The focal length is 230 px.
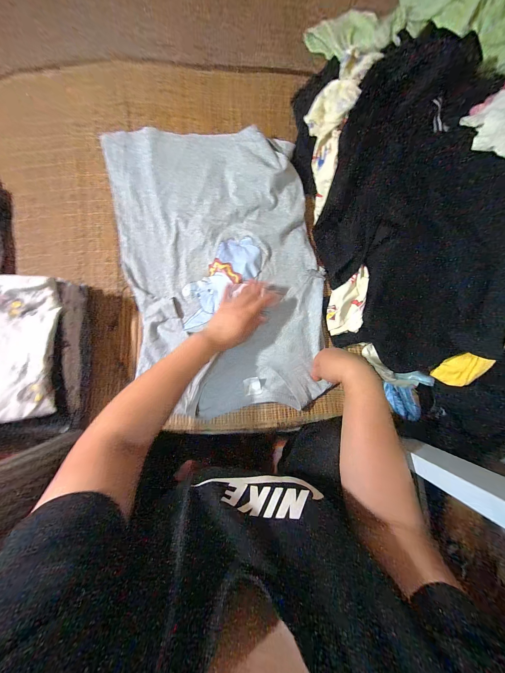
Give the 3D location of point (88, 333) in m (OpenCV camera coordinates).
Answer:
(-0.335, -0.006, 0.472)

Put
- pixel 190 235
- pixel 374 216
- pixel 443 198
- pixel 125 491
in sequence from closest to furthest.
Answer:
pixel 125 491 < pixel 443 198 < pixel 374 216 < pixel 190 235

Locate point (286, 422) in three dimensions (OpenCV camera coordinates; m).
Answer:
(0.066, 0.164, 0.444)

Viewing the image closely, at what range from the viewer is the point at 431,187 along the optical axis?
1.233 feet

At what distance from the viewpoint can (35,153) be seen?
512mm

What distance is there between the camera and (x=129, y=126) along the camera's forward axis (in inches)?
19.62

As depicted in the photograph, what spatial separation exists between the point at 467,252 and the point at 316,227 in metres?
0.276

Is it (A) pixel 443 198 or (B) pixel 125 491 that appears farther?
(A) pixel 443 198

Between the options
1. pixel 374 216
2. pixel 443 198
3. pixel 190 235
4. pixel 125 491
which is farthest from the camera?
pixel 190 235

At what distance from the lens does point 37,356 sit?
1.176ft

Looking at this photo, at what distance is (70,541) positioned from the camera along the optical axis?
0.218 meters

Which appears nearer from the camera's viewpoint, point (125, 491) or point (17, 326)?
point (125, 491)

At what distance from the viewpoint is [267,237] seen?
501 millimetres

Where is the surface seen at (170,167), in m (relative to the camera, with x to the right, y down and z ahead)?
(-0.176, -0.362, 0.498)

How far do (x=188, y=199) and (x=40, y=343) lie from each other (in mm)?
390

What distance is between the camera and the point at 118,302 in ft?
1.594

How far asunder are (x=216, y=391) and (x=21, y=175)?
2.075 feet

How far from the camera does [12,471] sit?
285mm

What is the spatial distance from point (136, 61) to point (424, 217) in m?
0.621

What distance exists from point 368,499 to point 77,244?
0.691 metres

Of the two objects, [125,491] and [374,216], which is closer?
[125,491]

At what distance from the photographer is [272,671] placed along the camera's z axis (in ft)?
0.591

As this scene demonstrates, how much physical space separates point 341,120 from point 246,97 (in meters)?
0.215
